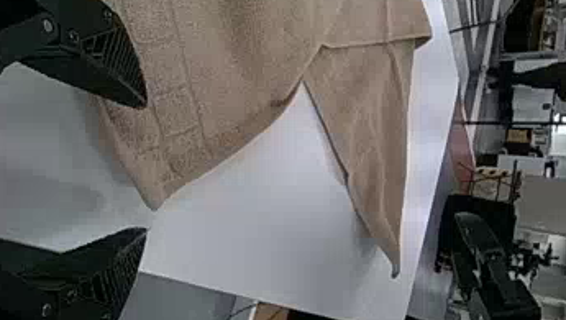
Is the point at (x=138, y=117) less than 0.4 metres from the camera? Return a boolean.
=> true
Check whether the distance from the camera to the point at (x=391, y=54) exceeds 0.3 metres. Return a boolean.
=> true
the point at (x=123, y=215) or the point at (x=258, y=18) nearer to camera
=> the point at (x=123, y=215)
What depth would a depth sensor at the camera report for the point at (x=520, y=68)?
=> about 7.875 metres
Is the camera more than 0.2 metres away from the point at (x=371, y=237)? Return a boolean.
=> true
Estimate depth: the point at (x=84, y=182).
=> about 0.191 metres
